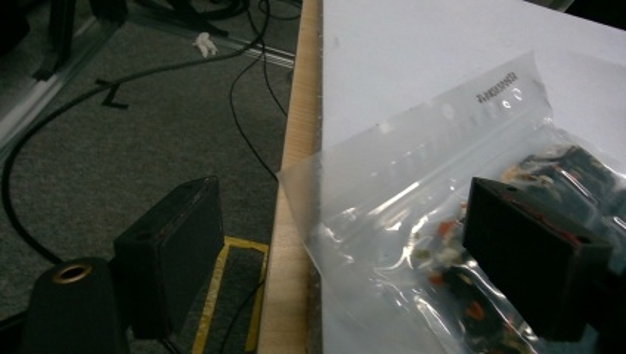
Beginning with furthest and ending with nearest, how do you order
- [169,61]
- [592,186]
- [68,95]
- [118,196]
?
[169,61] → [68,95] → [118,196] → [592,186]

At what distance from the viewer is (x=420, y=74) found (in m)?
0.208

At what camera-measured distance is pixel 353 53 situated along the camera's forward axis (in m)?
0.204

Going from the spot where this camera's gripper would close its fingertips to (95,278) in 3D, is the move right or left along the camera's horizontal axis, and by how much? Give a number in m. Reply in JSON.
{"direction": "left", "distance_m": 0.049}

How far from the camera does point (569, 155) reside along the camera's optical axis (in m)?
0.169

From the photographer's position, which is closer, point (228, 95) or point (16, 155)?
point (16, 155)

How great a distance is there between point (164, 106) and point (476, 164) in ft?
3.233

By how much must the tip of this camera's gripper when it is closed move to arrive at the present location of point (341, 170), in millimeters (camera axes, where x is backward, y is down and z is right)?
(-35, -11, 4)

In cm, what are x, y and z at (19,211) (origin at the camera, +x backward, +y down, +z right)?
(-72.0, 7.8, -66.4)

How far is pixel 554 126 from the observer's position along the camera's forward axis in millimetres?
212

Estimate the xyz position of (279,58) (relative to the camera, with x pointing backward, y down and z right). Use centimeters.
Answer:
(-123.8, -46.1, -13.0)

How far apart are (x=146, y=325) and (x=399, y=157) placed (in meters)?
0.128

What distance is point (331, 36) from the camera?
0.211m

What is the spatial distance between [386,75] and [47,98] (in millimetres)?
1061

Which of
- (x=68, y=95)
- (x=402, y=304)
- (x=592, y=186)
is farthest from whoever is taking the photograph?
(x=68, y=95)

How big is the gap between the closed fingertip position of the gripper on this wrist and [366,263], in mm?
32

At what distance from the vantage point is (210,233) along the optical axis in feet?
0.284

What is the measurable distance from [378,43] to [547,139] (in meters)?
0.124

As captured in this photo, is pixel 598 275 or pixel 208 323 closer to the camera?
pixel 598 275

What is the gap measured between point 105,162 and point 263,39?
30.12 inches

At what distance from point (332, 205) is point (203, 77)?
1.069 m

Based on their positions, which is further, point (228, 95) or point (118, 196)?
point (228, 95)

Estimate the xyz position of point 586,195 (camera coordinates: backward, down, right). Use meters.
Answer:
(-0.151, 0.009, 0.130)

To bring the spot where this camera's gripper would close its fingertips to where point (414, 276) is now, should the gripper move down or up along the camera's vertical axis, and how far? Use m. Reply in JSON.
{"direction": "down", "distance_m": 0.031}

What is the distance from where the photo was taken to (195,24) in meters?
1.158

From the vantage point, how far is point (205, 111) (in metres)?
0.996

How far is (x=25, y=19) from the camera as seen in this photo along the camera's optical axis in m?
0.924
